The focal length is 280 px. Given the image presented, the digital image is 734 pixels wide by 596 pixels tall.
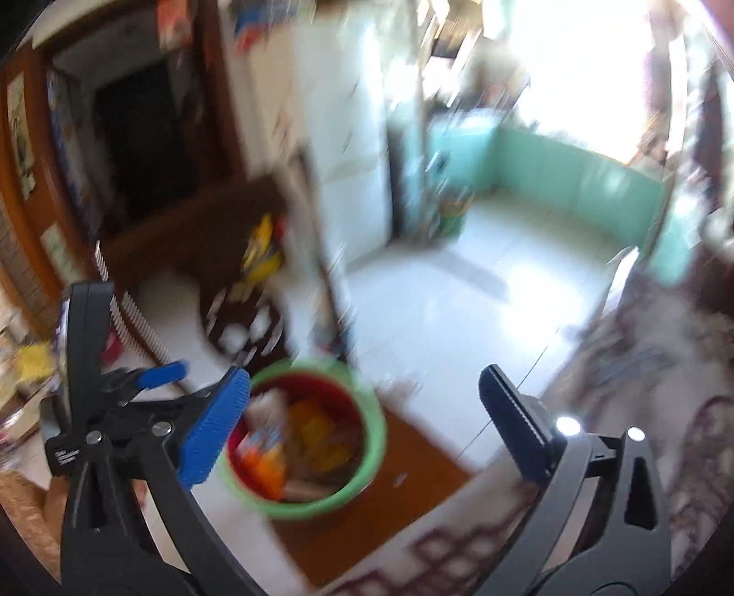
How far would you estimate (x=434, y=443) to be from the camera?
0.517 metres

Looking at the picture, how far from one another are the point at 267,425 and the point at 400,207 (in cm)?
163.5

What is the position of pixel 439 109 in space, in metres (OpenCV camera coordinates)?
(0.598, -1.448, 1.905)

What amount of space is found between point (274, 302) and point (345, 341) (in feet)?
0.672

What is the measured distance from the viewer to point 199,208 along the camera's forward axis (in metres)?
0.378

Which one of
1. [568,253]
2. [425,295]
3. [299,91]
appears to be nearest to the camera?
[299,91]

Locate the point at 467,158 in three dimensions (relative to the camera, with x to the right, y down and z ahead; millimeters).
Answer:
(838, -1061, 2036)

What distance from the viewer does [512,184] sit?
2357 millimetres

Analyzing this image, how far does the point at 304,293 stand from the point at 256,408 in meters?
1.235

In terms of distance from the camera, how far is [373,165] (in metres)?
1.493

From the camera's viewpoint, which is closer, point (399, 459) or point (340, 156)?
point (399, 459)

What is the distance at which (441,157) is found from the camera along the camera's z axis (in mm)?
1848

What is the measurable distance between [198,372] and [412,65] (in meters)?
1.935

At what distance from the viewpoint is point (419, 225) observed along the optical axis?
1749 millimetres

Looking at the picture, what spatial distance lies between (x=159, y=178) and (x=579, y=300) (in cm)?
370.4

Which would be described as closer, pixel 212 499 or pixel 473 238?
pixel 212 499

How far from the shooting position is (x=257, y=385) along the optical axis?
427mm

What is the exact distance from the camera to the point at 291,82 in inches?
39.55

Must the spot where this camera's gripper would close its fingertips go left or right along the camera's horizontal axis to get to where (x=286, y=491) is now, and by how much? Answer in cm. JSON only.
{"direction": "left", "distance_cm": 12.6}

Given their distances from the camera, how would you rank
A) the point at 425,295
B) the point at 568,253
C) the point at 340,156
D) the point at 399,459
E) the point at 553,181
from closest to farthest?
the point at 399,459
the point at 340,156
the point at 425,295
the point at 568,253
the point at 553,181

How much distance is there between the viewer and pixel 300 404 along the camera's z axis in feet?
1.514

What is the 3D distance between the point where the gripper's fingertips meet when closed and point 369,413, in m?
0.271

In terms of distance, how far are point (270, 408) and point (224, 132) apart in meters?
1.711

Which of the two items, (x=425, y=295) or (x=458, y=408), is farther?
(x=425, y=295)

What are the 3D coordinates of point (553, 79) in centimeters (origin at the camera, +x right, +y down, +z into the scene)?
(182.4, -202.7, 170.3)

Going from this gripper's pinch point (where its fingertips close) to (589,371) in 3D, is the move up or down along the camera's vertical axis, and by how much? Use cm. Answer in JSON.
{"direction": "down", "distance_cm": 7.1}

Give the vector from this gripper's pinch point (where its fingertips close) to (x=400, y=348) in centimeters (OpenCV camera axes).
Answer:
(15.5, 23.8, 111.7)
